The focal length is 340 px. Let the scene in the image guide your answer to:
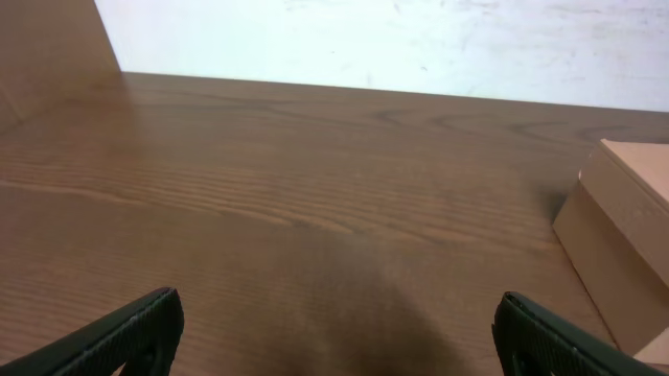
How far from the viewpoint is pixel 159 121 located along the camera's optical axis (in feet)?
1.67

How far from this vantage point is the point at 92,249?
31.3cm

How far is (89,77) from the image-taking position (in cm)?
61.1

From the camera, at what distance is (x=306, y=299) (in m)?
0.27

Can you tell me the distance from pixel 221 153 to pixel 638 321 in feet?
1.43

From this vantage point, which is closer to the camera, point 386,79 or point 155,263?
point 155,263

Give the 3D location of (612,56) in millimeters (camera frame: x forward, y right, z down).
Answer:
(507, 416, -199)

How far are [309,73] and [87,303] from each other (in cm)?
47.7

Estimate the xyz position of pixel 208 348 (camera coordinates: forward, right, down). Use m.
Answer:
(0.242, -0.092, 0.115)

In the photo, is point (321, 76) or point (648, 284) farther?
point (321, 76)

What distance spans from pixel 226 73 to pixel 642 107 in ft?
2.34

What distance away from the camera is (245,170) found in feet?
1.34

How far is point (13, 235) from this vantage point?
0.33 meters

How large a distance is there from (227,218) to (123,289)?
0.350 ft

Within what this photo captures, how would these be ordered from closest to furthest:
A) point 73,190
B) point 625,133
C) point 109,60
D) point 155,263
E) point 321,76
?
point 155,263 → point 73,190 → point 625,133 → point 321,76 → point 109,60

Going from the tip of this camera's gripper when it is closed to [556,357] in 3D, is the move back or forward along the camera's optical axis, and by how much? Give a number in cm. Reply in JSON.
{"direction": "back", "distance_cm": 2.5}

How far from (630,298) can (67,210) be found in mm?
504

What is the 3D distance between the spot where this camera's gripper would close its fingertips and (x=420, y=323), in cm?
18.7

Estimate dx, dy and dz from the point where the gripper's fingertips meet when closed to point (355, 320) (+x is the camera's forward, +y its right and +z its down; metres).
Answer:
(0.164, 0.016, 0.067)

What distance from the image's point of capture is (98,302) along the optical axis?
0.27 m

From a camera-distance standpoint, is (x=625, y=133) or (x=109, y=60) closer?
(x=625, y=133)

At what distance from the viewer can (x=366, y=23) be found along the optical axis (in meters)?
0.54

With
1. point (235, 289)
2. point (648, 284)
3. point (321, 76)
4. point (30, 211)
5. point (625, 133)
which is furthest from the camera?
point (321, 76)

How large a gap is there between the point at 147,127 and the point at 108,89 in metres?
0.20

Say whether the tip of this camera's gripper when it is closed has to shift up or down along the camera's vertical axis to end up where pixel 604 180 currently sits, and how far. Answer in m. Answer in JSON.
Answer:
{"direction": "up", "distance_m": 0.040}

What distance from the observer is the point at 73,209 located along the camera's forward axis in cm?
35.6

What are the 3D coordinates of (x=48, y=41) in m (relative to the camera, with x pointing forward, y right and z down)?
(0.534, -0.458, -0.234)
